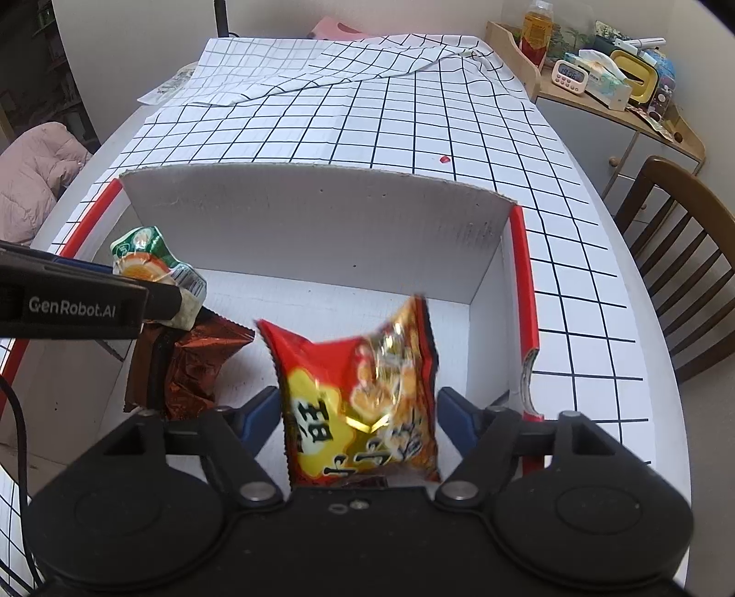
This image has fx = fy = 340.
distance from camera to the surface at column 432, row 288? Roughly 25 cm from the viewpoint.
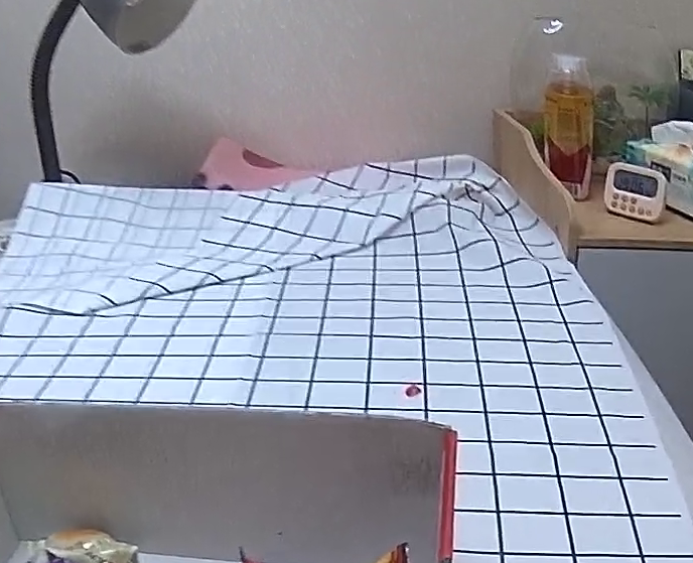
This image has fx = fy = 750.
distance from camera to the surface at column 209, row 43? Roughly 106 cm from the viewpoint.
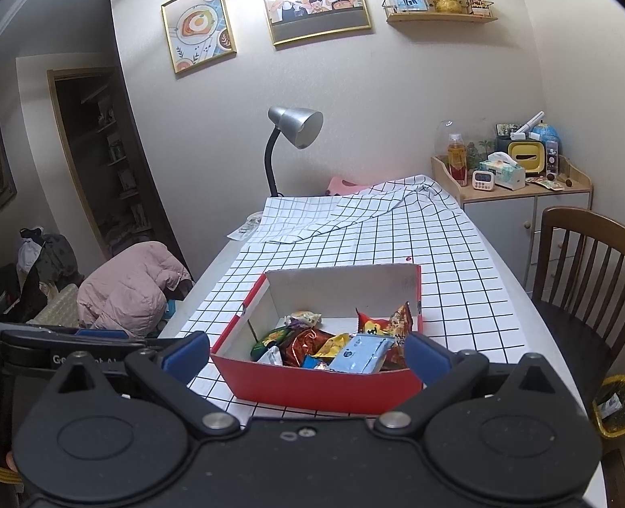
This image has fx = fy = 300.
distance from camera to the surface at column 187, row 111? Roughly 113 cm from the viewpoint.
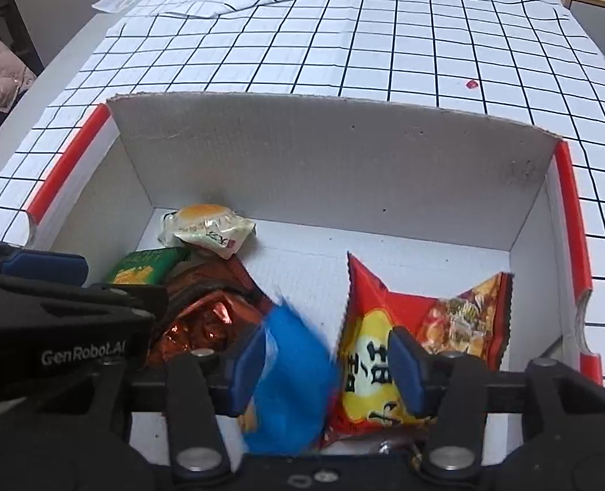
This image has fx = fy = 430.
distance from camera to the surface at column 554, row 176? Roughly 19 cm from the viewpoint.
